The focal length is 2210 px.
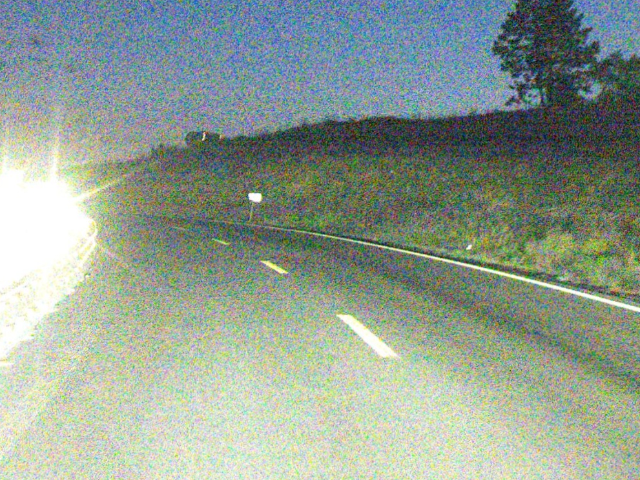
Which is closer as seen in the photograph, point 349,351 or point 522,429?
point 522,429

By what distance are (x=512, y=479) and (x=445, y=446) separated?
1.60 meters

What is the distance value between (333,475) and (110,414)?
3.50 metres

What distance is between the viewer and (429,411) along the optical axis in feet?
50.8

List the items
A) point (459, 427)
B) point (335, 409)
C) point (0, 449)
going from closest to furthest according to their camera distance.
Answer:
point (0, 449) → point (459, 427) → point (335, 409)

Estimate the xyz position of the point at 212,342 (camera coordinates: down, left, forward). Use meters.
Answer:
(0.99, 1.04, 21.44)

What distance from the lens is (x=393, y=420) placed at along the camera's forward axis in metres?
14.7

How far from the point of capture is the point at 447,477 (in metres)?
11.9

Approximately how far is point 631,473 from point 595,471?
0.20m

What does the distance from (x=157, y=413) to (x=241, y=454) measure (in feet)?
7.17

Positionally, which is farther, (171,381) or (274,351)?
(274,351)

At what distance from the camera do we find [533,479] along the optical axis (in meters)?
11.8

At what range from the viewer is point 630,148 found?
77.7m

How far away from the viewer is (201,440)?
13.5m

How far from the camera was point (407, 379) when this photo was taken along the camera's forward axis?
18.0 m

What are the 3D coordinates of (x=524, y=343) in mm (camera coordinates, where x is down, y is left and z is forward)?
(1029, -2048, 22309)

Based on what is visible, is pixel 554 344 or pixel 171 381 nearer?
pixel 171 381

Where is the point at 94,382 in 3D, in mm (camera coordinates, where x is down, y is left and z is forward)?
(1095, 1750, 17160)

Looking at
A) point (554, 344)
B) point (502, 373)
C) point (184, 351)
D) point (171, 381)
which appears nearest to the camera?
point (171, 381)

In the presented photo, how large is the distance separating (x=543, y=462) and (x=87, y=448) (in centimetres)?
264

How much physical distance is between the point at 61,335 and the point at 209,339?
4.86ft

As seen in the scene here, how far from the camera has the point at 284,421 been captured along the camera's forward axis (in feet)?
47.7

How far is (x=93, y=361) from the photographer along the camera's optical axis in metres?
19.3
